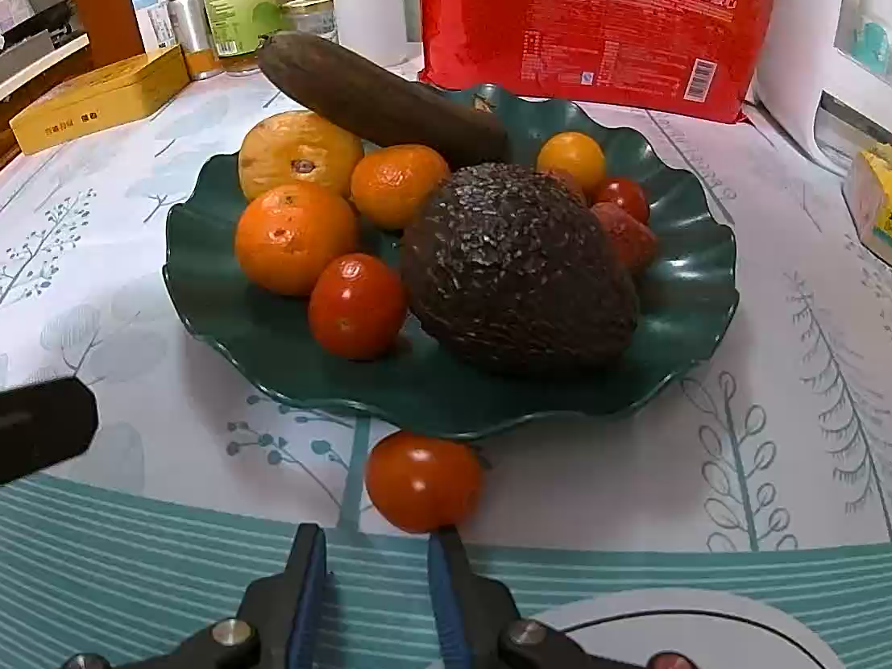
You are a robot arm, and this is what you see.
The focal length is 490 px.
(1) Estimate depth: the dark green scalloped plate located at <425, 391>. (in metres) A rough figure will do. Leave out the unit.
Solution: 0.14
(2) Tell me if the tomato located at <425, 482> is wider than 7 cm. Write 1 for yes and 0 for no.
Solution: 0
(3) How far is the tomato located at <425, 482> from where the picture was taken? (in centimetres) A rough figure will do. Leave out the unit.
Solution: 12
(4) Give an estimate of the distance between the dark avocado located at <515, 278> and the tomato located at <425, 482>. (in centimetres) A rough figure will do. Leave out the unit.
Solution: 6
